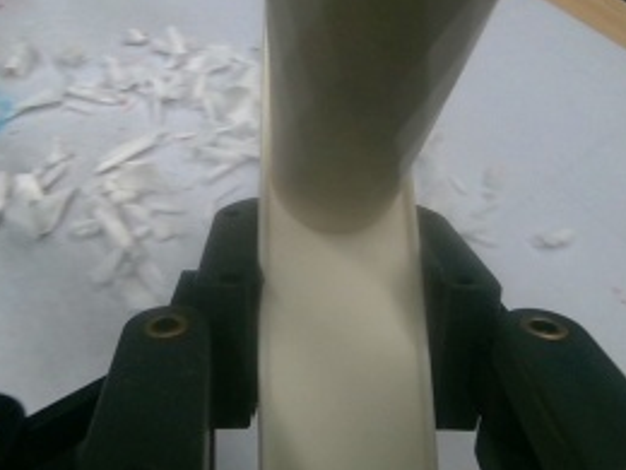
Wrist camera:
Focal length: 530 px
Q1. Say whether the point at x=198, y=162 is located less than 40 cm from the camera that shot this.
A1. yes

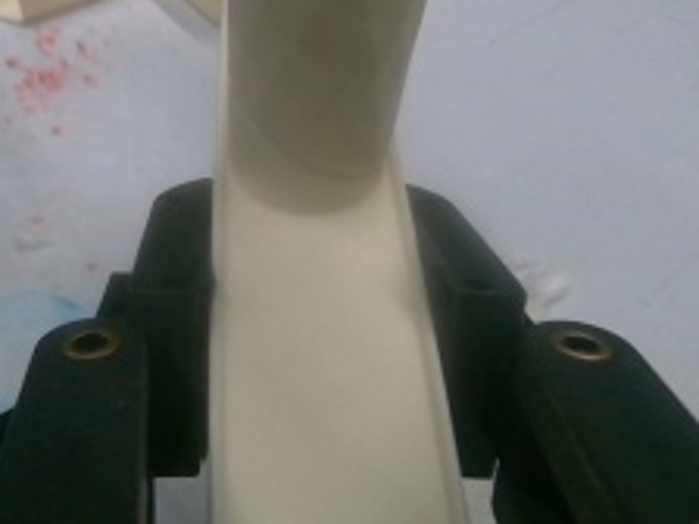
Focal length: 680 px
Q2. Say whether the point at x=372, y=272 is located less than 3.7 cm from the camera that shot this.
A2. no

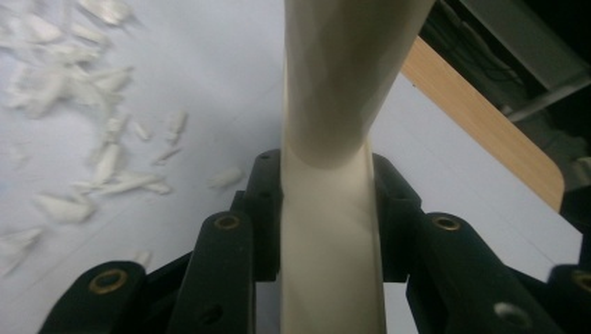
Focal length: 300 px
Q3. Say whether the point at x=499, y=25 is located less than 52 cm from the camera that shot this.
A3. no

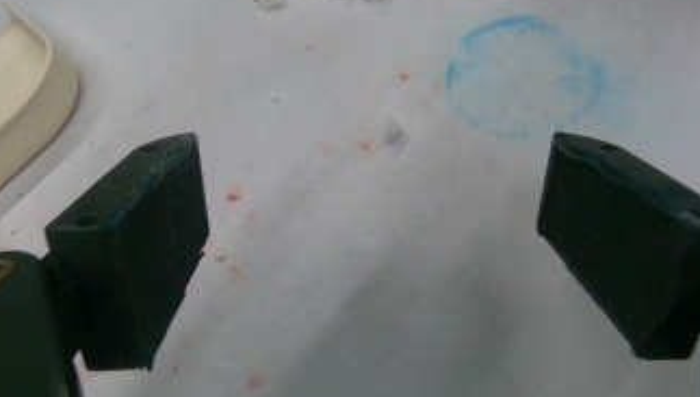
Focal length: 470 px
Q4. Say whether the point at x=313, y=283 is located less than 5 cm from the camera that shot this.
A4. no

